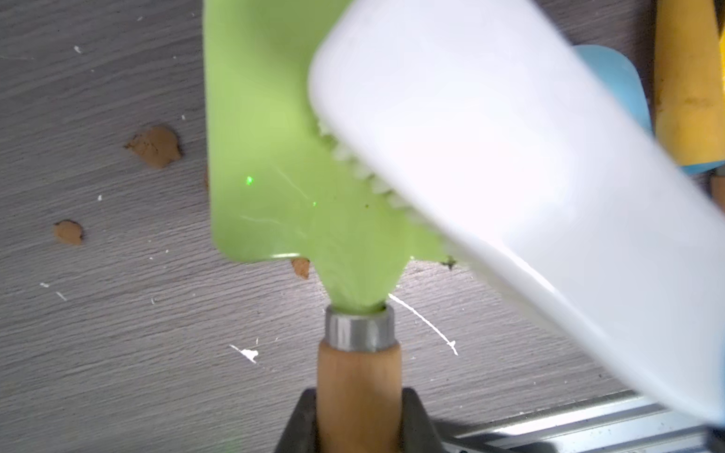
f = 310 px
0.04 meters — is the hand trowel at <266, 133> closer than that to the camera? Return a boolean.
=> False
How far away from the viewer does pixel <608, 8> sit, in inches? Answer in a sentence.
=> Pixel <608, 8> lies at roughly 6.6 inches from the camera.
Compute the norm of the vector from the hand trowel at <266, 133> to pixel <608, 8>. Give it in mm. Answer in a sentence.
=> The distance of the hand trowel at <266, 133> from pixel <608, 8> is about 196 millimeters.
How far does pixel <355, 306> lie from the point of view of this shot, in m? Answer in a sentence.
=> The range from the camera to pixel <355, 306> is 0.079 meters.
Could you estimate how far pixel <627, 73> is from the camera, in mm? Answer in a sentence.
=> In this image, the depth of pixel <627, 73> is roughly 158 millimeters.
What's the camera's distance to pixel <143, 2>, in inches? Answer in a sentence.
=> In this image, the depth of pixel <143, 2> is roughly 6.0 inches.
